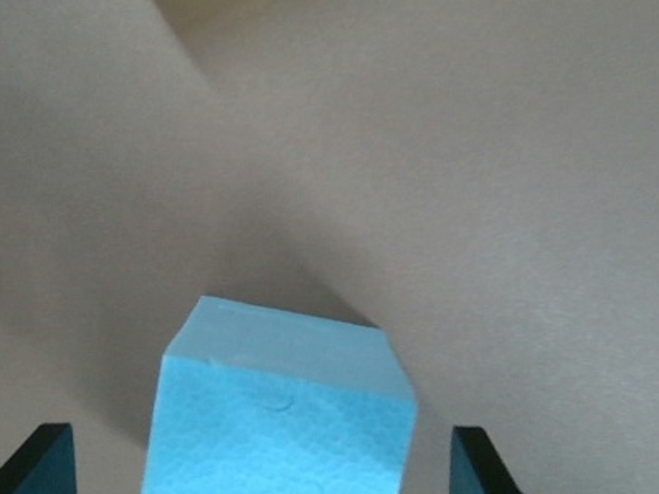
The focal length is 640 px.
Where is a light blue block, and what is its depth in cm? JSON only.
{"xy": [284, 427], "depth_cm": 14.5}
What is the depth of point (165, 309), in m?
0.20
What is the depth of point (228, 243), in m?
0.20
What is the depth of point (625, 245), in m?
0.20
